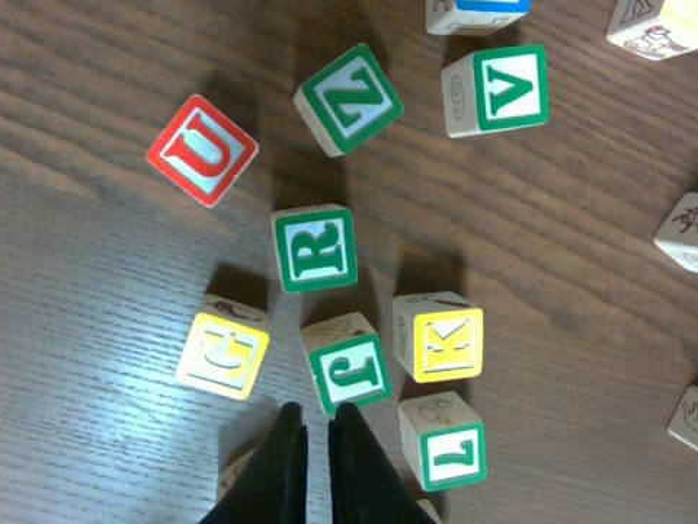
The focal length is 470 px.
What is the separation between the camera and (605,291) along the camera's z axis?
0.247 metres

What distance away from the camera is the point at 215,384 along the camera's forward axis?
18.3cm

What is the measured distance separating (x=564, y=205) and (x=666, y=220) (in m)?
0.056

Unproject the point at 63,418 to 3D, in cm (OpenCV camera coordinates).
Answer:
(-12.9, 7.0, 20.1)

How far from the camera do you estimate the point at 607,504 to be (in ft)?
0.893

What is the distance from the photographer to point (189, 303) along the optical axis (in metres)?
0.205

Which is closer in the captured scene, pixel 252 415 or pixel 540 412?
pixel 252 415

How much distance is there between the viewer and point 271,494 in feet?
0.207

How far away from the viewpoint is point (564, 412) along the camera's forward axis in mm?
255

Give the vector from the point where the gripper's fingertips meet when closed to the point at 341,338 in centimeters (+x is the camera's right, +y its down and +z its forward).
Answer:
(0.4, -0.3, 10.0)

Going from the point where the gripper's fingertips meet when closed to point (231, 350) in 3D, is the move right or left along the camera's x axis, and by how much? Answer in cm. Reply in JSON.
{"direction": "left", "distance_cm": 3.8}

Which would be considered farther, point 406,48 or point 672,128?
point 672,128

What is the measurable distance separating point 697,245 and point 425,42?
0.153m

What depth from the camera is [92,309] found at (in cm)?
19.6

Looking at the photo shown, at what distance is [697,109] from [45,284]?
1.023 ft

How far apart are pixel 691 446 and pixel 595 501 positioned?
57 millimetres

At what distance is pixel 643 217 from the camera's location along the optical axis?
244 mm

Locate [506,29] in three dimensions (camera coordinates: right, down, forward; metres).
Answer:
(0.069, -0.102, 0.213)

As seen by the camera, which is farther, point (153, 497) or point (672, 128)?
point (672, 128)

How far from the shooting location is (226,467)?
22.1 centimetres

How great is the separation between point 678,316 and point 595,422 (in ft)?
0.231

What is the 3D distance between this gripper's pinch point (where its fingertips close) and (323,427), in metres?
0.142

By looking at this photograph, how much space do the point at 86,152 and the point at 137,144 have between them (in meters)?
0.021

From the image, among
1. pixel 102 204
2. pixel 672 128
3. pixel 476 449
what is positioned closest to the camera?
pixel 102 204

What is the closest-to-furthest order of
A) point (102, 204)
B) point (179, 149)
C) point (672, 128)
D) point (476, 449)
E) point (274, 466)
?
point (274, 466) < point (179, 149) < point (102, 204) < point (476, 449) < point (672, 128)

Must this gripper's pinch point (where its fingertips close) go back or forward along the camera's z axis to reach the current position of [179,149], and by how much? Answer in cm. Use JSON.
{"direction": "forward", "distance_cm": 6.9}

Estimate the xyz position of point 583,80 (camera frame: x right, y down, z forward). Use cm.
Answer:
(10.8, -8.4, 22.5)
